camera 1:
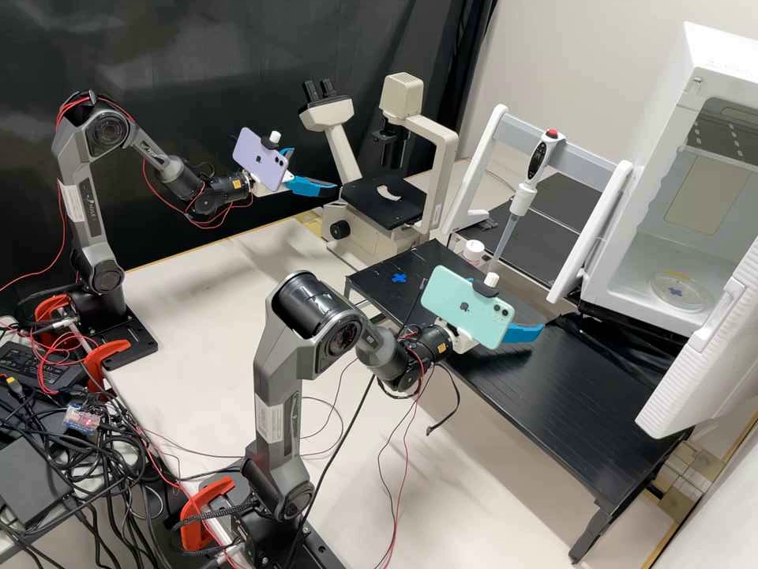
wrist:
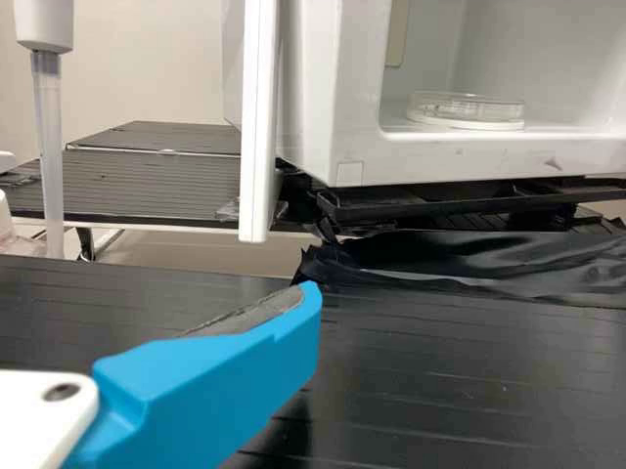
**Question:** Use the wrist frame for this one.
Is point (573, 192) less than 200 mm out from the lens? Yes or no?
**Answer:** no

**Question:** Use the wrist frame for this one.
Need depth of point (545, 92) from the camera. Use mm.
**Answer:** ~472 mm

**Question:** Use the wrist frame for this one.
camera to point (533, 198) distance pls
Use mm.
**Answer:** ~374 mm

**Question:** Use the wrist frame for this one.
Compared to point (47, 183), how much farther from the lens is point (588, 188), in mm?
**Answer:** ~122 mm

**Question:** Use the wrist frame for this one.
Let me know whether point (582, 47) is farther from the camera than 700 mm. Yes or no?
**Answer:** no

